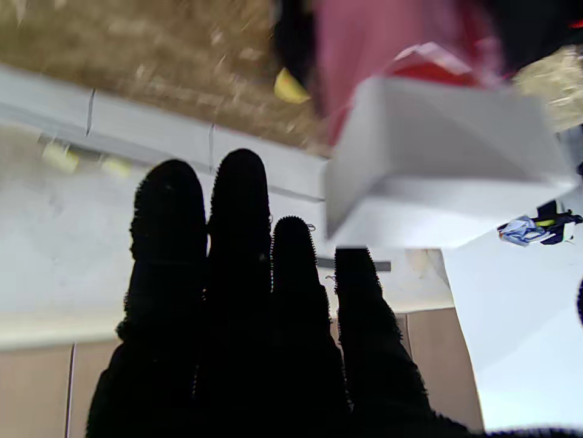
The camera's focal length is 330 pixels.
Estimate how far from the lens the spot at pixel (121,61) is.
Answer:
449 mm.
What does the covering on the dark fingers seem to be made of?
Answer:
Black fabric
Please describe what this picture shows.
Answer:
A close, blurry view shows black gloved fingers beside a white box-like object and something pink, with a mottled brown surface and white surfaces behind them.
Compute the depth of point (17,55) in camera coordinates.
Answer:
435 mm.
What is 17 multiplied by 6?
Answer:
102
Which of the two, point (66,333) or point (158,128), is further from the camera?
Answer:
Point (158,128).
quick q: point (391,284) farther from cam than point (513,331)? Return a boolean.
Answer:
False
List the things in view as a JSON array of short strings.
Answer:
["black gloved fingers", "white box-like object", "blurry pink object", "small yellow object", "mottled brown surface", "white surface", "brown panels"]
